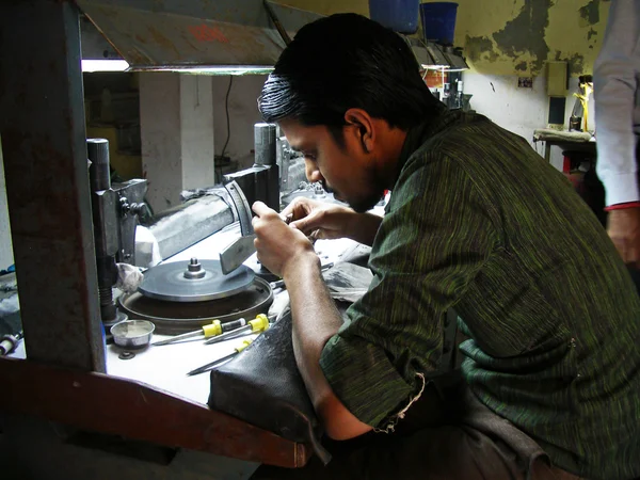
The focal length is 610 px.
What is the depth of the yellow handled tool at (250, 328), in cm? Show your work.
Edge pixels: (206, 343), (265, 314)
Real span across the line of sight ≈ 17.2 cm
Span in pixels = sqrt((265 - 206)^2 + (343 - 314)^2) = 66 px
Distance = focal length * real span / span in pixels = 610 * 17.2 / 66 = 159.0 cm
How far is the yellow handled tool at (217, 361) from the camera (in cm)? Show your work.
Edge pixels: (190, 376), (254, 340)
Real span across the line of sight ≈ 17.0 cm
Span in pixels = sqrt((254 - 190)^2 + (376 - 340)^2) = 73 px
Distance = focal length * real span / span in pixels = 610 * 17.0 / 73 = 142.1 cm
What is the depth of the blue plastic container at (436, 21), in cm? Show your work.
Edge pixels: (441, 1), (441, 45)
Real span across the line of sight ≈ 26.8 cm
Span in pixels = 45 - 1 = 44 px
Distance = focal length * real span / span in pixels = 610 * 26.8 / 44 = 371.5 cm
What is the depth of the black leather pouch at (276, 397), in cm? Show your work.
Edge pixels: (285, 314), (327, 463)
Real span across the line of sight ≈ 29.3 cm
Span in pixels = sqrt((327 - 285)^2 + (463 - 314)^2) = 155 px
Distance = focal length * real span / span in pixels = 610 * 29.3 / 155 = 115.3 cm
